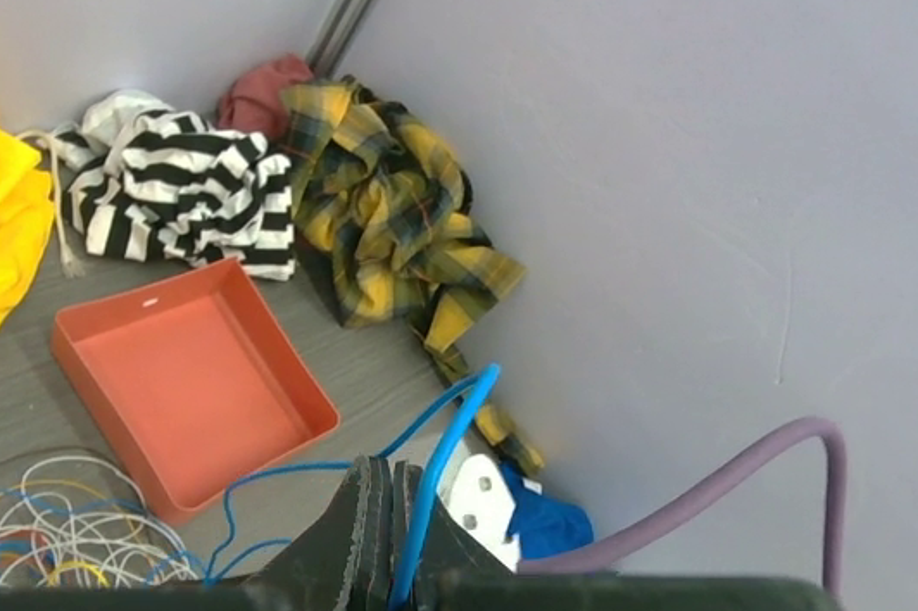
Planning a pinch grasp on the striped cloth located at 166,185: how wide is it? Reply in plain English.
Looks like 140 mm.
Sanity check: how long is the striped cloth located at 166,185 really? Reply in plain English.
I'd say 221 mm.
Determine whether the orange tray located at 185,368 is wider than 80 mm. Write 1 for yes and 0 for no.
1
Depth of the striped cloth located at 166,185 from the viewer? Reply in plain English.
Roughly 641 mm.
